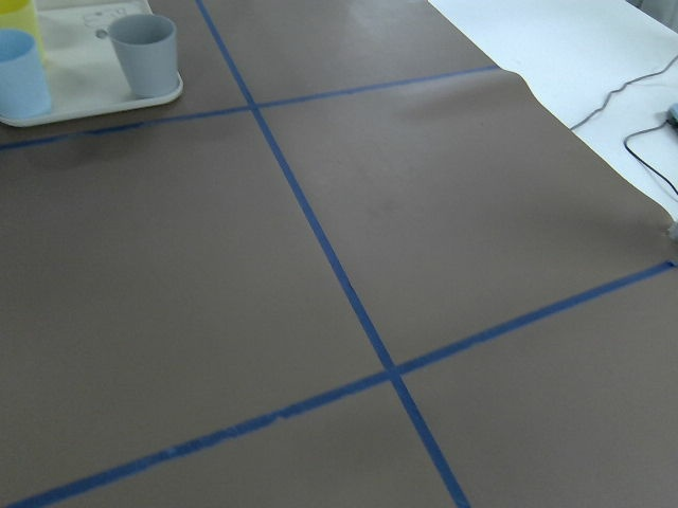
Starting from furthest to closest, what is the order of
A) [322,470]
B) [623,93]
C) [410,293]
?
1. [623,93]
2. [410,293]
3. [322,470]

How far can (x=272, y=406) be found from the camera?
39.1 centimetres

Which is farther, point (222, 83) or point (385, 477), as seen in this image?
point (222, 83)

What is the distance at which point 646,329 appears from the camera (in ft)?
1.55

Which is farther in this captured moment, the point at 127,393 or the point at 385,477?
the point at 127,393

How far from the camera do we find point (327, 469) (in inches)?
14.37

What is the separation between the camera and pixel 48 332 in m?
0.41

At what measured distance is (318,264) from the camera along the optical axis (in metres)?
0.49

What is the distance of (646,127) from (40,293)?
97.7 centimetres

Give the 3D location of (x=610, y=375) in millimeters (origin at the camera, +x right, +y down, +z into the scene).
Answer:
(241, 110, 437)

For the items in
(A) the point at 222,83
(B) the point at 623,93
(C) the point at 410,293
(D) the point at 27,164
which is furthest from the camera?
(B) the point at 623,93

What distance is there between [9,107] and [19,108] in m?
0.01

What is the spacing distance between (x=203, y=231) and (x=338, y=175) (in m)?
0.17

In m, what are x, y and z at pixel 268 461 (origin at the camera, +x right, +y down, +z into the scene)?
(-0.053, 0.156, 0.364)

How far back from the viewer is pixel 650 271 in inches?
20.50

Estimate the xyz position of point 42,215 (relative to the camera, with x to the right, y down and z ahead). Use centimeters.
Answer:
(-30.1, -3.8, 49.5)

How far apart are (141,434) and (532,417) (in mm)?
311

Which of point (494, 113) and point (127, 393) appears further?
point (494, 113)

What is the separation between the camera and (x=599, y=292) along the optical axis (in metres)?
0.50

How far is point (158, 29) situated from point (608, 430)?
2.121 ft

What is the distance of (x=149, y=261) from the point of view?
471 mm

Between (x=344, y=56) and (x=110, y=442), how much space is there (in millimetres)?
608

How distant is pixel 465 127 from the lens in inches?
25.83
